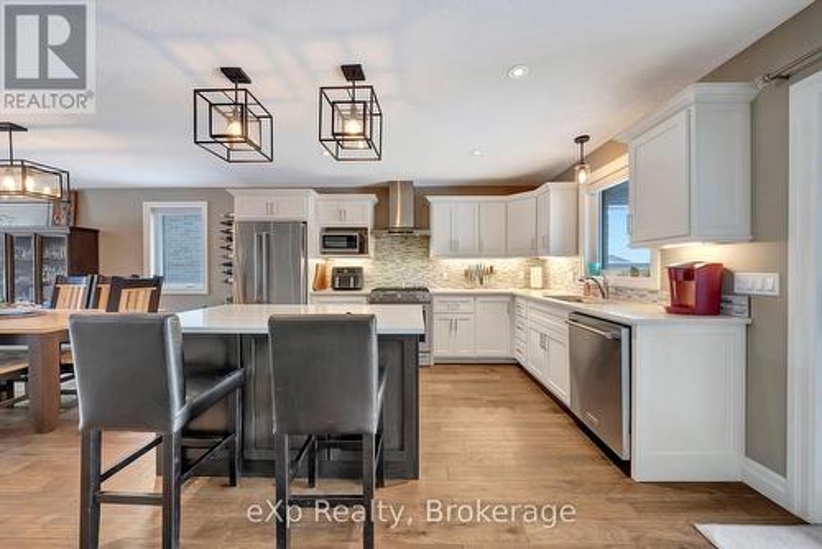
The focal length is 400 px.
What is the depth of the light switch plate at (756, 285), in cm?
211.1
